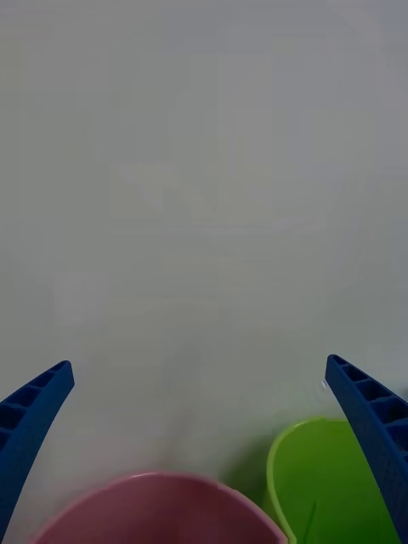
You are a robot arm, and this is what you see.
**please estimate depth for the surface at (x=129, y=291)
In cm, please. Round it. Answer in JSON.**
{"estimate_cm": 21}

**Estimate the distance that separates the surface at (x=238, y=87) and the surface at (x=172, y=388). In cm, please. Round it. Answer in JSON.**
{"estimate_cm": 21}

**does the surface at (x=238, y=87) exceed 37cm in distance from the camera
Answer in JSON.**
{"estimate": false}

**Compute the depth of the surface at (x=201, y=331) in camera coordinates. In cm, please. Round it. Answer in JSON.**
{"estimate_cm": 24}

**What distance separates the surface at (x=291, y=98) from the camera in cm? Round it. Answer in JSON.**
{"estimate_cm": 23}

